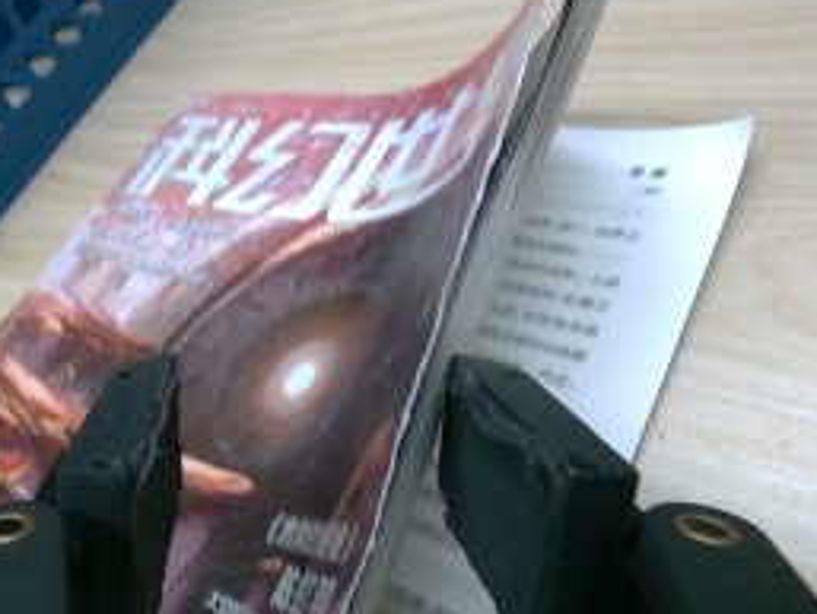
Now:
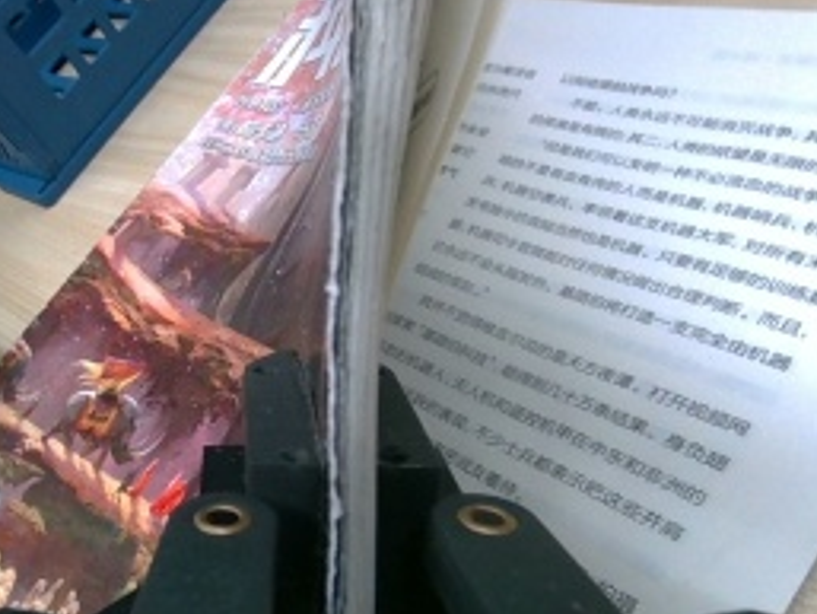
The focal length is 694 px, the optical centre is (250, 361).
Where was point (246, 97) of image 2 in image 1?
[116, 205]
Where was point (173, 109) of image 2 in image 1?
[47, 209]
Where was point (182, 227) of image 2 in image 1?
[61, 325]
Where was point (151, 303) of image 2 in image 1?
[35, 398]
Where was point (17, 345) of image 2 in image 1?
out of view
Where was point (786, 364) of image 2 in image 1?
hidden
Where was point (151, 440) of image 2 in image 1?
hidden
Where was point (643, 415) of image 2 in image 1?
hidden
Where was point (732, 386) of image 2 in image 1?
hidden
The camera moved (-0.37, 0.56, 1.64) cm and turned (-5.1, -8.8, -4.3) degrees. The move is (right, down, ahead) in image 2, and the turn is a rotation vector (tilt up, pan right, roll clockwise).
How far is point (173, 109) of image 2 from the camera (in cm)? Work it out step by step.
Match in image 1: (47, 209)
Lens distortion: small
Without the rotation = (47, 209) rotated by (5.1, 8.8, 4.3) degrees = (169, 138)
Disparity in y = 138 − 109 = 29 px
Pixels from centre = 138 − 361 = -223 px
Depth = (focal length × move down − pixels from centre × move ahead) ÷ disparity = (694 × 0.56 − (-223) × 1.64) ÷ 29 = (388.64 − (-365.72)) ÷ 29 = 754.36 ÷ 29 = 26.0 cm
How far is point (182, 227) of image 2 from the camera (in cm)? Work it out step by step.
Match in image 1: (61, 325)
Lens distortion: small
Without the rotation = (61, 325) rotated by (5.1, 8.8, 4.3) degrees = (176, 255)
Disparity in y = 255 − 227 = 28 px
Pixels from centre = 255 − 361 = -106 px
Depth = (focal length × move down − pixels from centre × move ahead) ÷ disparity = (694 × 0.56 − (-106) × 1.64) ÷ 28 = (388.64 − (-173.84)) ÷ 28 = 562.48 ÷ 28 = 20.1 cm
